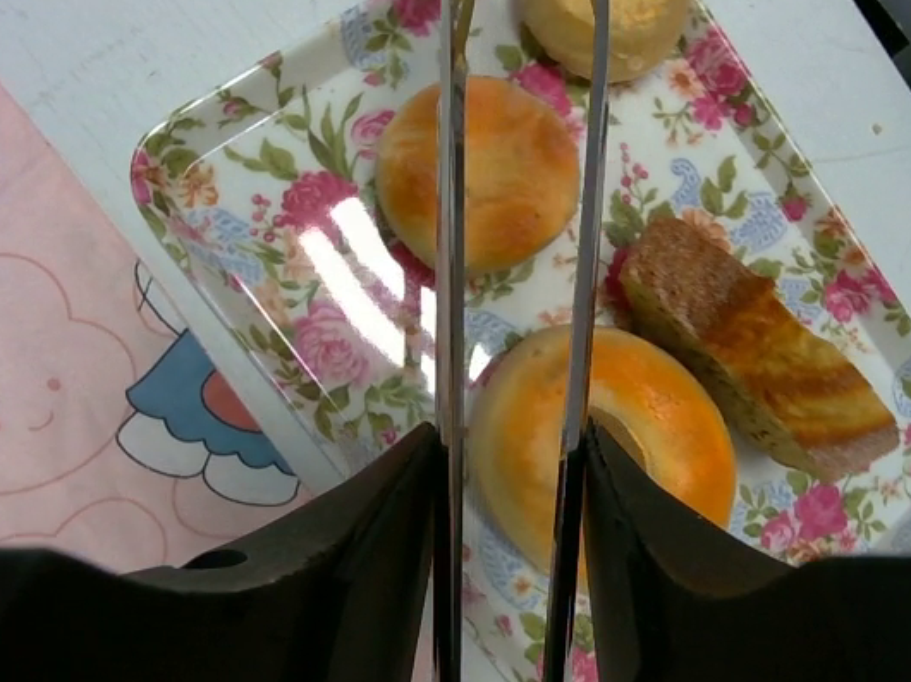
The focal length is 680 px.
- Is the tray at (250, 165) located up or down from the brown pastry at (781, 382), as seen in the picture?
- up
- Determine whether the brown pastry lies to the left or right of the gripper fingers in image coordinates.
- right
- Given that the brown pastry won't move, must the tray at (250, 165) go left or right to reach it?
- right
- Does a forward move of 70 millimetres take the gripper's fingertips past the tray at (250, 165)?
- no
